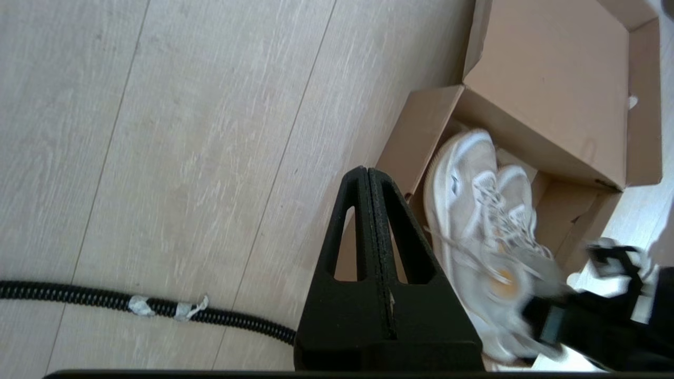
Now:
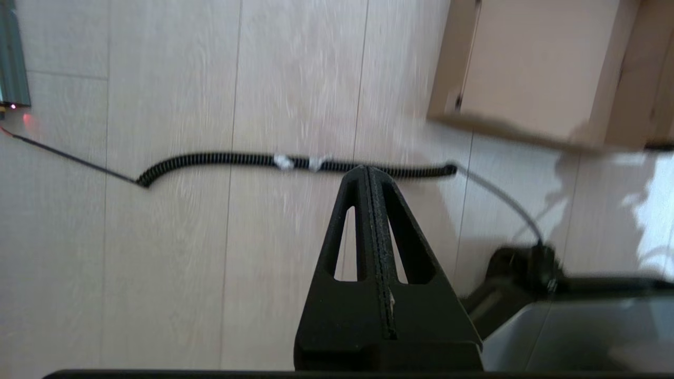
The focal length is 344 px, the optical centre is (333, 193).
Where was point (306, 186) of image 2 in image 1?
[168, 329]
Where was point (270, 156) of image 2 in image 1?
[127, 295]
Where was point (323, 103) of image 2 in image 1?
[209, 240]
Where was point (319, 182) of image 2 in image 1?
[187, 327]
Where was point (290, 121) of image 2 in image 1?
[162, 254]
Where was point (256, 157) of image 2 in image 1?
[106, 295]
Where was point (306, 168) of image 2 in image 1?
[171, 316]
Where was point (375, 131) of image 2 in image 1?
[267, 279]
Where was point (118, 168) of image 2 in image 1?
out of view
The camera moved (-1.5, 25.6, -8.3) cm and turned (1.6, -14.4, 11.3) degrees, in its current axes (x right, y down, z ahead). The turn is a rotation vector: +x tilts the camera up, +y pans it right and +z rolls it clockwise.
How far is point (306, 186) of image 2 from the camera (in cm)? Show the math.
Same point in image 1: (168, 329)
Lens distortion: small
Corrected for the turn = (168, 329) rotated by (-1.6, 14.4, -11.3) degrees = (291, 350)
Parallax in y = 350 - 186 = 164 px
Pixels from centre = 350 - 193 = 157 px
Depth = (focal length * move down - pixels from centre * move ahead) / parallax = (344 * 25.6 - 157 * (-8.3)) / 164 = (8806.4 - (-1303.1)) / 164 = 10109.5 / 164 = 61.6 cm
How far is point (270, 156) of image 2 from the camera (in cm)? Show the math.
Same point in image 1: (127, 295)
Lens distortion: small
Corrected for the turn = (127, 295) rotated by (-1.6, 14.4, -11.3) degrees = (251, 322)
Parallax in y = 322 - 156 = 166 px
Pixels from centre = 322 - 193 = 129 px
Depth = (focal length * move down - pixels from centre * move ahead) / parallax = (344 * 25.6 - 129 * (-8.3)) / 166 = (8806.4 - (-1070.7)) / 166 = 9877.1 / 166 = 59.5 cm
